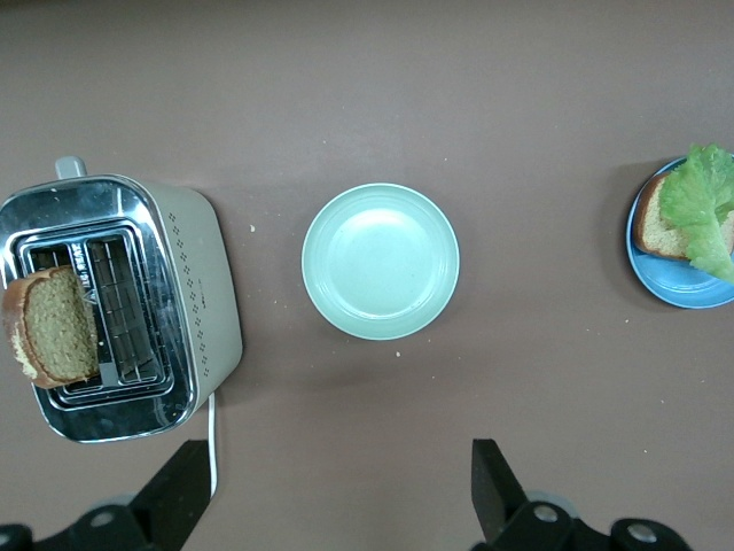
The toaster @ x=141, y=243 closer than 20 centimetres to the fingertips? No
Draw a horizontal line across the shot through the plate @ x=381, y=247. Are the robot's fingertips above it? No
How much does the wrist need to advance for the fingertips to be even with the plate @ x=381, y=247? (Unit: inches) Around 16.6 inches
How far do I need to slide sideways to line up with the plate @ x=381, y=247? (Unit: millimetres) Right by 24 millimetres
